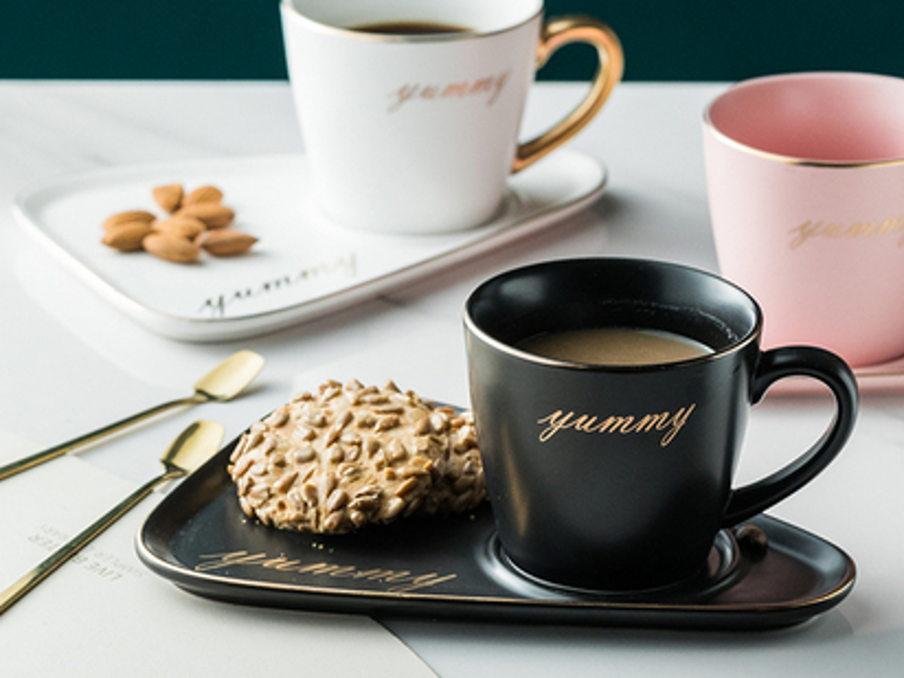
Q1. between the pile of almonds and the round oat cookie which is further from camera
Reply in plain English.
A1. The pile of almonds is further away.

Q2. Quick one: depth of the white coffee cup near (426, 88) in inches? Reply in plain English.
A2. Estimated at 28.4 inches.

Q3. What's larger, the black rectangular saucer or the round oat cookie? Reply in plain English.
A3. Probably the black rectangular saucer.

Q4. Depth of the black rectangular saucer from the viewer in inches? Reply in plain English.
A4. 20.9 inches or so.

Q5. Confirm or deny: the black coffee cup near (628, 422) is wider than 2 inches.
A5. Yes.

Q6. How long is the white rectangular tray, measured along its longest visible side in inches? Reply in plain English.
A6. It's about 8.6 inches long.

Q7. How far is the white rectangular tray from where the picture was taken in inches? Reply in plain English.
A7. Depth: 29.2 inches.

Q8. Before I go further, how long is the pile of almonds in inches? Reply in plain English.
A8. My estimate is 2.3 inches.

